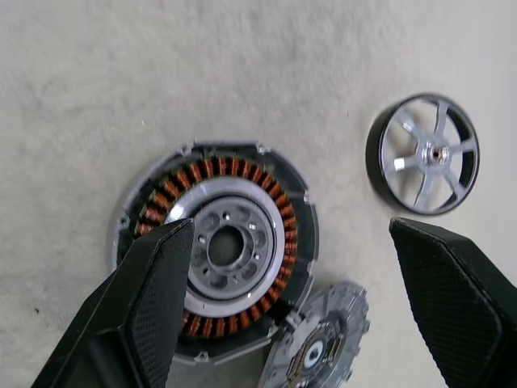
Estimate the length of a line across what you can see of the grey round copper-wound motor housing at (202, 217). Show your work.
Actual size ≈ 8.9 cm
Edge pixels: (160, 159), (279, 324)
Size in the image = √((279 - 160)² + (324 - 159)²) = 203 px
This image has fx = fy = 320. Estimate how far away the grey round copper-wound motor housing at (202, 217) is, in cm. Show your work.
Depth = focal length × actual size / size in the image = 320 × 8.9 / 203 = 14.0 cm
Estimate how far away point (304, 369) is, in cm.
17.3
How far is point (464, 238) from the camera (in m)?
0.078
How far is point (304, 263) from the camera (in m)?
0.156
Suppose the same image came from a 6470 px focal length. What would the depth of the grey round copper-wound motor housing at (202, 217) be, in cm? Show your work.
Depth = focal length × actual size / size in the image = 6470 × 8.9 / 203 = 283.7 cm
